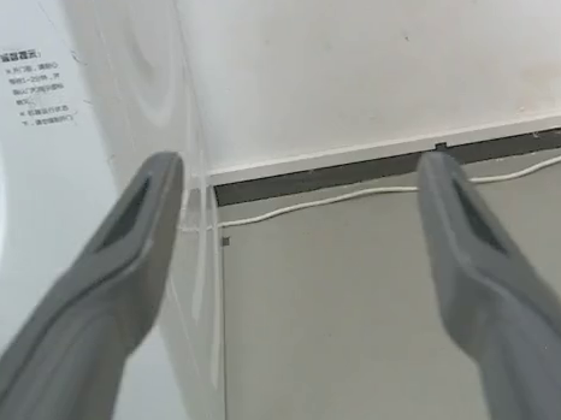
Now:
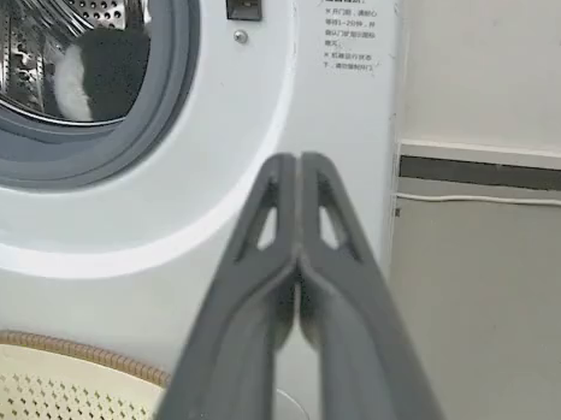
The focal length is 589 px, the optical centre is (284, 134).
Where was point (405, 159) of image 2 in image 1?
[221, 189]
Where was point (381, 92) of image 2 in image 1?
[90, 137]
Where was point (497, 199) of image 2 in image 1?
[316, 202]
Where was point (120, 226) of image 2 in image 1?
out of view
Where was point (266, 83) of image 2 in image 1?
out of view
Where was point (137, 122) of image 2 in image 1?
out of view
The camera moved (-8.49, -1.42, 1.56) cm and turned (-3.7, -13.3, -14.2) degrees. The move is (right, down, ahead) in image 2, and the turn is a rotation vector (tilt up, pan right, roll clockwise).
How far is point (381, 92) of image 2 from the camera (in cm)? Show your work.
Same point in image 1: (90, 137)
Lens distortion: small
Corrected for the turn = (90, 137) rotated by (3.7, 13.3, 14.2) degrees = (241, 71)
Disparity in x = 241 − 381 = -140 px
Pixels from centre = 241 − 284 = -43 px
Depth = (focal length × move right − pixels from centre × move ahead) / disparity = (589 × (-8.49) − (-43) × 1.56) / (-140) = (-5000.61 − (-67.08)) / (-140) = -4933.53 / (-140) = 35.2 cm
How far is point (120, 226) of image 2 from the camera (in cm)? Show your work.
Same point in image 1: out of view, so can't triangulate
Depth ≈ 48.4 cm
